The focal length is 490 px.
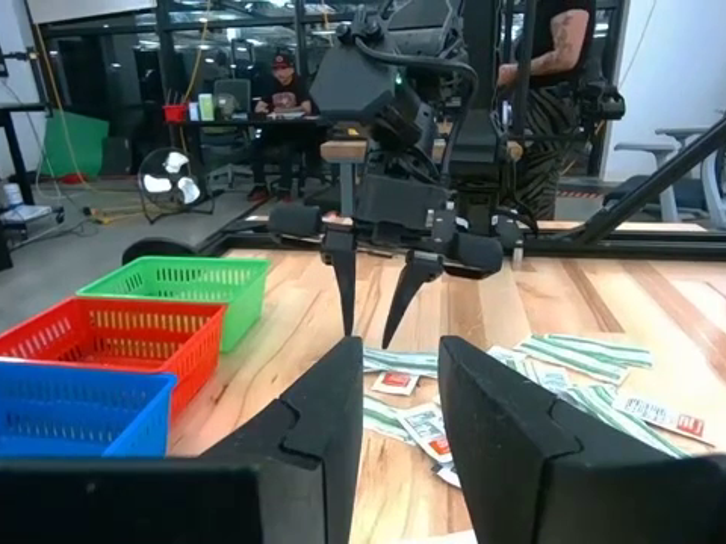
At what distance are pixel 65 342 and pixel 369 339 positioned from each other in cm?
26.7

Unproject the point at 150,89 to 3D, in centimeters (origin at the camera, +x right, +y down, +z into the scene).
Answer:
(-188.3, -161.6, 431.6)

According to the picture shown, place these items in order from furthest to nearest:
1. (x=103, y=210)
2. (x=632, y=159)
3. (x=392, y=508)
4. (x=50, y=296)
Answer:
(x=103, y=210) > (x=632, y=159) > (x=50, y=296) > (x=392, y=508)

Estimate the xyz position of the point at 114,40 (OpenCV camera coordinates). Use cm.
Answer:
(-218.2, -203.8, 426.0)

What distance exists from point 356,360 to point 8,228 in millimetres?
4344

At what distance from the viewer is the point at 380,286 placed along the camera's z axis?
588 mm

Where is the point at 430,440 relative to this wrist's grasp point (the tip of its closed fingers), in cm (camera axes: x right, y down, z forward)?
(3.6, 9.3, 21.8)

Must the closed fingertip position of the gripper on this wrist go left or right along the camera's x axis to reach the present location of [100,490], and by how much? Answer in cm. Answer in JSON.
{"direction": "left", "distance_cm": 2.8}

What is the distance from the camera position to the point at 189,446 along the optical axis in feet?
1.08

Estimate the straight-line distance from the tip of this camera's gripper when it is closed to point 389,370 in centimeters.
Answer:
31.0

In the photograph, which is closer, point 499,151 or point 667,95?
point 499,151

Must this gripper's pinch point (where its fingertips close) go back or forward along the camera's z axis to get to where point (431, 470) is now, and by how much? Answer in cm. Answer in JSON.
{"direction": "forward", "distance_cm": 19.5}

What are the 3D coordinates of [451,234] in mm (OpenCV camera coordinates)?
(69, -29, 384)

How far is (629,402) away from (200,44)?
4.31 meters

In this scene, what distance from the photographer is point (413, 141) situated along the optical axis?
0.38 meters

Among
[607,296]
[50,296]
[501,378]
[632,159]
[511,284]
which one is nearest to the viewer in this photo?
[501,378]

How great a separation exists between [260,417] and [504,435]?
0.115 ft

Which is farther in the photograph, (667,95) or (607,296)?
(667,95)

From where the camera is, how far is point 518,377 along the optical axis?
0.08 meters

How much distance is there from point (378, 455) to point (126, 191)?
4991 mm

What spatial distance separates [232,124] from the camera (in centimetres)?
372.2

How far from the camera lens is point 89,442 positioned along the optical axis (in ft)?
1.08

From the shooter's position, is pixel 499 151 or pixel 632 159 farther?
pixel 632 159

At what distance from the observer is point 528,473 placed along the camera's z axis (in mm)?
63

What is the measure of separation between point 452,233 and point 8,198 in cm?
440.5

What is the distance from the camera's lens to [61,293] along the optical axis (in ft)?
9.11

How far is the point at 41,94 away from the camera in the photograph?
413.1 cm
